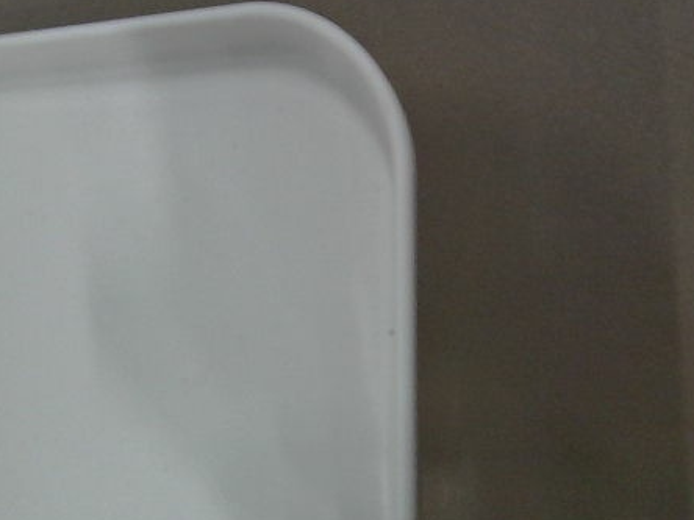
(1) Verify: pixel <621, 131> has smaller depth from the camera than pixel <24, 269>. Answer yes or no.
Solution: Yes.
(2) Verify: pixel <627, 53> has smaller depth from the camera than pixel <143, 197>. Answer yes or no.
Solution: Yes.
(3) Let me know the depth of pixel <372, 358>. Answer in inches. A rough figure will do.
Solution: 7 inches.
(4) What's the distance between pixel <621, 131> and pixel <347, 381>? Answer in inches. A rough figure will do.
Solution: 3 inches.
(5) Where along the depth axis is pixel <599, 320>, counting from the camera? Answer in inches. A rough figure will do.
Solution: 7 inches.
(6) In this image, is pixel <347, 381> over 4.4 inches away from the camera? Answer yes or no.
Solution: Yes.
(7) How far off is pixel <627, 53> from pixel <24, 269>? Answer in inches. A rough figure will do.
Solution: 7 inches.
